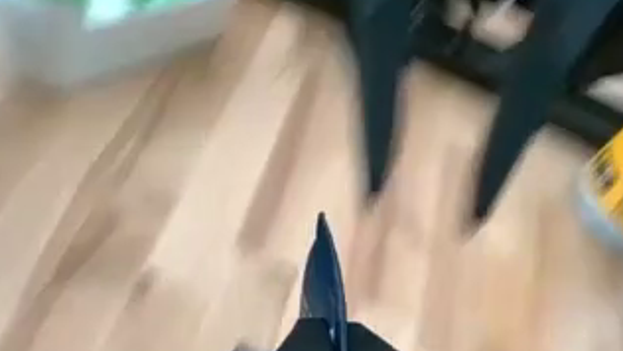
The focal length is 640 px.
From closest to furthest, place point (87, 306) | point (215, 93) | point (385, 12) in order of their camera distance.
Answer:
point (385, 12), point (87, 306), point (215, 93)

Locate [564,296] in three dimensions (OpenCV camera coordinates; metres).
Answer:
(0.190, 0.092, 0.486)

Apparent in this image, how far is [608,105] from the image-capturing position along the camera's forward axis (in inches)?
25.97

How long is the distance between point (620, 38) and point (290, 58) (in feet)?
1.307

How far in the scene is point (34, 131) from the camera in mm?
401

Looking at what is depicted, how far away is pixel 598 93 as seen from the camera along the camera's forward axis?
2.193ft

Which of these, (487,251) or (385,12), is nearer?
(385,12)

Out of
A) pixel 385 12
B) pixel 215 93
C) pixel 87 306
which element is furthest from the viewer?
pixel 215 93

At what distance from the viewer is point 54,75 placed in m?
0.412

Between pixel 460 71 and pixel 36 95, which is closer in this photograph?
pixel 36 95

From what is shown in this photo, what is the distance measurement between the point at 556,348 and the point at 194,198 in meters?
0.273

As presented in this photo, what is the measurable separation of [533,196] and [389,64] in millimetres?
447

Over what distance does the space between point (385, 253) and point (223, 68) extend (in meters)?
0.193

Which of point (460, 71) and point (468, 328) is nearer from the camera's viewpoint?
point (468, 328)

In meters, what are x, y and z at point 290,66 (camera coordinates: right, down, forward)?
(-0.018, -0.089, 0.540)

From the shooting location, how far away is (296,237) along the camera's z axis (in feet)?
1.395

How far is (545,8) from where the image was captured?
0.140 m

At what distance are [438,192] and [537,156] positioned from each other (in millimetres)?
134

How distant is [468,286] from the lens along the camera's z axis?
0.456 m

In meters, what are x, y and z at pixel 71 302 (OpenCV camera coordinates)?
(-0.131, 0.069, 0.336)

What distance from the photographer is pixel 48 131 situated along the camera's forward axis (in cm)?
40.5

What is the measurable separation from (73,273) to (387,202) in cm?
23.4

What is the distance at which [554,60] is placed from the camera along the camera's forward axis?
0.137 meters
